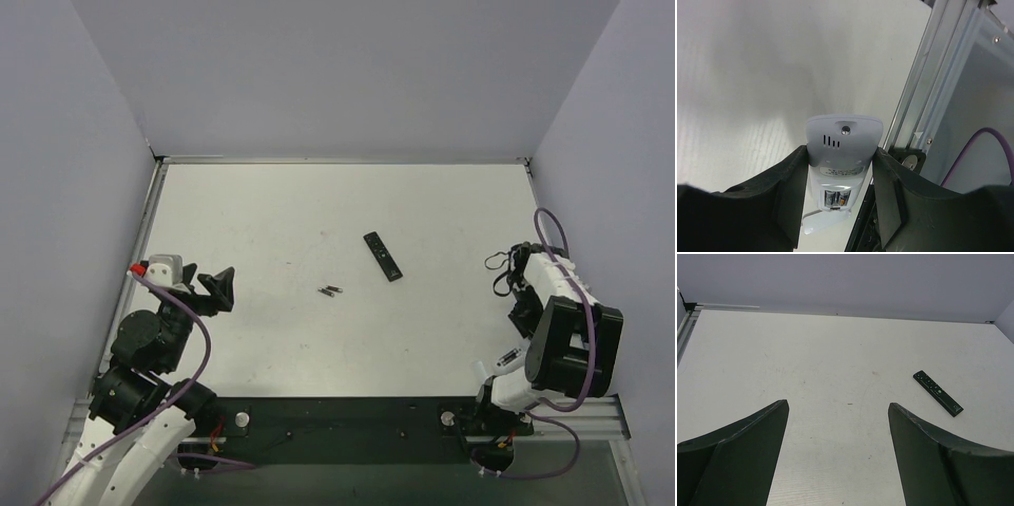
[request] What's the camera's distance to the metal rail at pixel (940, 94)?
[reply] Approx. 26.3 cm
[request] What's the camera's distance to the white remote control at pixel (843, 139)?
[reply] Approx. 12.5 cm
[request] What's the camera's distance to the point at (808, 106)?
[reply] Approx. 18.2 cm
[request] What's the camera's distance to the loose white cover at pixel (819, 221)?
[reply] Approx. 23.9 cm
